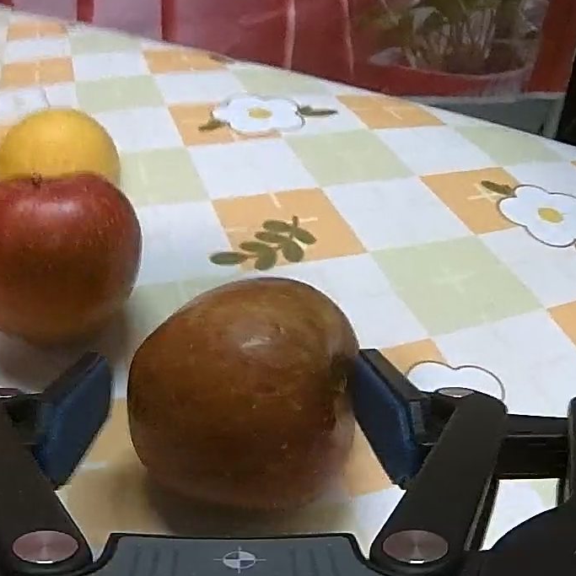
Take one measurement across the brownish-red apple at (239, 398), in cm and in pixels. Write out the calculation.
Actual size ≈ 5.3 cm
Opposite edges: (228, 508), (251, 279)
Size in the image = sqrt((251 - 228)^2 + (508 - 279)^2) = 230 px
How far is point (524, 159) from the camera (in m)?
0.339
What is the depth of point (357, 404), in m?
0.125
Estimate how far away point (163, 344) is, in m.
0.135
